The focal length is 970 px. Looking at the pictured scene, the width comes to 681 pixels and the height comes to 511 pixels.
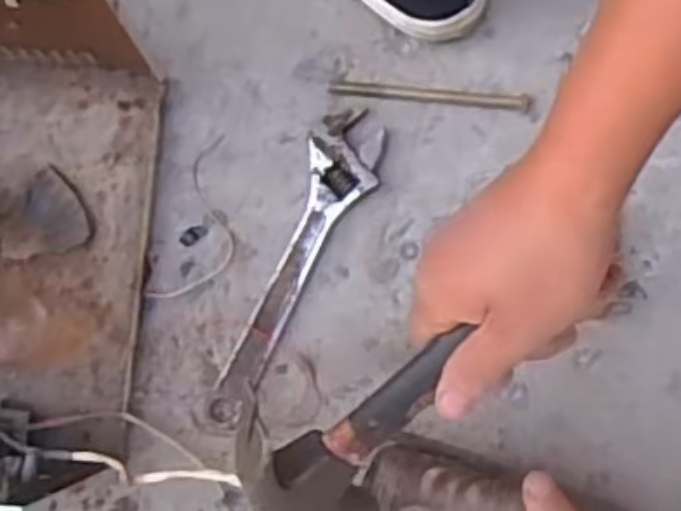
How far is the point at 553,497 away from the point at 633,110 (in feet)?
0.68

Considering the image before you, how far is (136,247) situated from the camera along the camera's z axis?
68.9 cm

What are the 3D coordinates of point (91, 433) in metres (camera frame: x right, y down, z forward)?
(-0.168, 0.120, 0.659)

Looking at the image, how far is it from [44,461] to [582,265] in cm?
35.1

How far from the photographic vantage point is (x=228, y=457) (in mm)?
665

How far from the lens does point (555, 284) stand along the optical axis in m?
0.38

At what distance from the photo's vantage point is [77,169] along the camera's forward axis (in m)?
0.69

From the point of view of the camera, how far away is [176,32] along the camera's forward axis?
28.11 inches

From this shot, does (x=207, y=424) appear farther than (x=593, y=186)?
Yes

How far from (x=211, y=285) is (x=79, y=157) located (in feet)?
0.43

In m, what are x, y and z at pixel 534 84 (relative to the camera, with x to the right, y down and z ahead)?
(0.139, -0.123, 0.691)

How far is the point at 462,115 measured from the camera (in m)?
0.69

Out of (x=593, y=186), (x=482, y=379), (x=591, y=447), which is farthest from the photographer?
(x=591, y=447)

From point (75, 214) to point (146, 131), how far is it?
77mm

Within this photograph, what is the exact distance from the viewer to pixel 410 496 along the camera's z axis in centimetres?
51.2

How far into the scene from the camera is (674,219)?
2.211 ft

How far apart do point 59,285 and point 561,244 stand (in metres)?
0.42

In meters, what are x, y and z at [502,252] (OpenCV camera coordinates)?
(0.064, -0.001, 0.381)

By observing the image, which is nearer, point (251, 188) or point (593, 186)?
point (593, 186)

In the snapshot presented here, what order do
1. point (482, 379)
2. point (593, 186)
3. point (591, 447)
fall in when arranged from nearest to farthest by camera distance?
point (593, 186), point (482, 379), point (591, 447)

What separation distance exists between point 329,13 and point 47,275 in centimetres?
27.7

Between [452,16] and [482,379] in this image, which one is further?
[452,16]

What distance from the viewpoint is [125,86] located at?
70.1cm
